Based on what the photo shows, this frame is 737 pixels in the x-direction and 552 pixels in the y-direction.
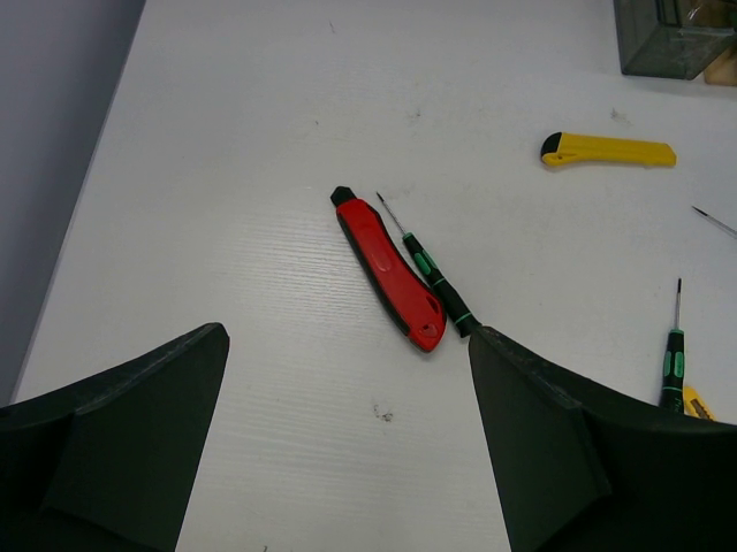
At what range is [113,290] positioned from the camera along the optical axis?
0.364 m

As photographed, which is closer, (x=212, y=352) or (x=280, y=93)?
(x=212, y=352)

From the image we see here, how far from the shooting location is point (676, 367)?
13.66 inches

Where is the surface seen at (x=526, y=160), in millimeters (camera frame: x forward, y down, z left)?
(406, -112, -148)

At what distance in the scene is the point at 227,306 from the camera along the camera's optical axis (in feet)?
1.189

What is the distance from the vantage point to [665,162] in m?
0.402

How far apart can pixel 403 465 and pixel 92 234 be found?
12.47 inches

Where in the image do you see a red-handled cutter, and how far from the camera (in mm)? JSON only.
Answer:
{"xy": [389, 273], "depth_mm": 346}

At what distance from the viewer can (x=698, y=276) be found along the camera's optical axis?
0.378 m

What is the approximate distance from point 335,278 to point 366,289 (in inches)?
1.06

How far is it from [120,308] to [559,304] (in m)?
0.357

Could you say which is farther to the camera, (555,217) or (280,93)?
(280,93)

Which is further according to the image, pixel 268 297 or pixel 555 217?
pixel 555 217

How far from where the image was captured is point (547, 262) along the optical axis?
0.379 metres

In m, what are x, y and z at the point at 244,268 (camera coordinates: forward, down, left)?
(0.372, -0.013, 0.098)

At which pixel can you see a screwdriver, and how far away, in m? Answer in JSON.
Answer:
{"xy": [432, 270], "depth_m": 0.356}

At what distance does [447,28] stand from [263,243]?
0.942 ft

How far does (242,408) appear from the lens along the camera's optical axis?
34.0 cm

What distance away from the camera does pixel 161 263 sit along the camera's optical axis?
0.371m
